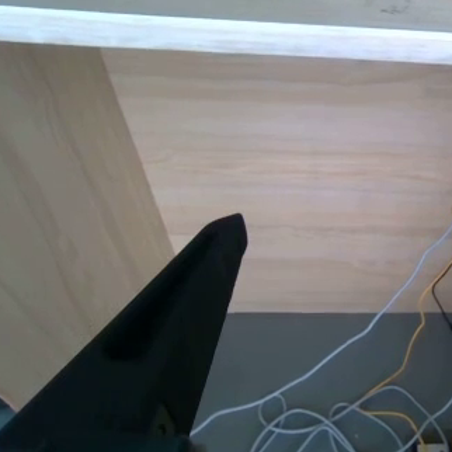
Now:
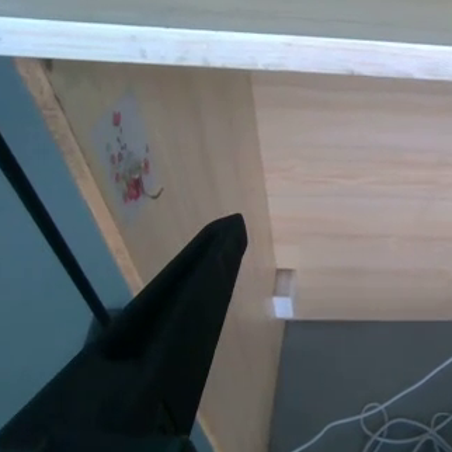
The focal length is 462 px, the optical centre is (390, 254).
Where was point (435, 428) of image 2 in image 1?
[332, 419]
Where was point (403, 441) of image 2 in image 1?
[298, 431]
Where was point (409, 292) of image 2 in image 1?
[315, 283]
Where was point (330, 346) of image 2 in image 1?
[240, 335]
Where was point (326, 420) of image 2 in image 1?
[224, 406]
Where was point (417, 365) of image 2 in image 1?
[323, 355]
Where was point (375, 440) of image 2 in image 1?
[269, 430]
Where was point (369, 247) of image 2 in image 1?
[264, 236]
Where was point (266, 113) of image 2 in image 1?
[128, 101]
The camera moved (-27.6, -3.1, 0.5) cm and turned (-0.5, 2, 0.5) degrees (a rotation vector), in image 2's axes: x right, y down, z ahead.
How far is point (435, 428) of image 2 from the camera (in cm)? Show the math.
Match in image 1: (332, 419)
Lens distortion: small
With the camera's turn undone = (332, 419) rotated by (0.5, -2, -0.5) degrees = (317, 416)
Parallax in x = 317 - 435 = -118 px
Pixels from centre = 317 - 390 = -73 px
Depth = (focal length * move right - pixels from centre * move ahead) / parallax = (462 * (-27.6) - (-73) * 0.5) / (-118) = (-12751.2 - (-36.5)) / (-118) = -12714.7 / (-118) = 107.8 cm
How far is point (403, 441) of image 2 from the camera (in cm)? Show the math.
Match in image 1: (298, 431)
Lens distortion: small
With the camera's turn undone = (298, 431) rotated by (0.5, -2, -0.5) degrees = (283, 429)
Parallax in x = 283 - 403 = -120 px
Pixels from centre = 283 - 390 = -107 px
Depth = (focal length * move right - pixels from centre * move ahead) / parallax = (462 * (-27.6) - (-107) * 0.5) / (-120) = (-12751.2 - (-53.5)) / (-120) = -12697.7 / (-120) = 105.8 cm
